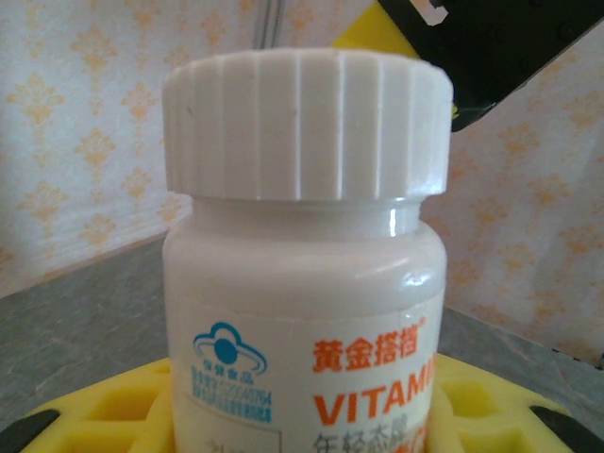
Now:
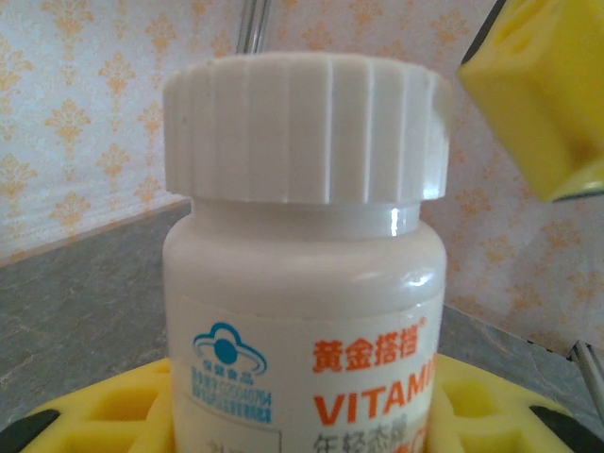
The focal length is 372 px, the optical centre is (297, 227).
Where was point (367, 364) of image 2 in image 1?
moved
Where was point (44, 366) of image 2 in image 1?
[75, 376]
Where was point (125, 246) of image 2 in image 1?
[148, 263]
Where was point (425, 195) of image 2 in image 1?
moved
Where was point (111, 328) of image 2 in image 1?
[136, 341]
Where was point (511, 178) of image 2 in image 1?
[526, 185]
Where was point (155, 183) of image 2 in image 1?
[176, 203]
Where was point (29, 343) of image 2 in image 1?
[61, 355]
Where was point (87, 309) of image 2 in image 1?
[113, 322]
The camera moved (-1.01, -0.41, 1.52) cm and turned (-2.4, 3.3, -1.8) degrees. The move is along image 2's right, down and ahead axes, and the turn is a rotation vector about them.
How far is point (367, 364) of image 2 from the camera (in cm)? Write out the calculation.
In image 1: it moved, so can't triangulate
Depth by eye: about 4.2 cm
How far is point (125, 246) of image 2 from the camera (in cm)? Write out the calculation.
In image 1: (148, 263)
Lens distortion: small
Without the rotation = (148, 263) rotated by (2.4, -3.3, 1.8) degrees = (122, 243)
Parallax in x = 122 - 125 = -3 px, too small to triangulate
Depth by eye: about 53.5 cm
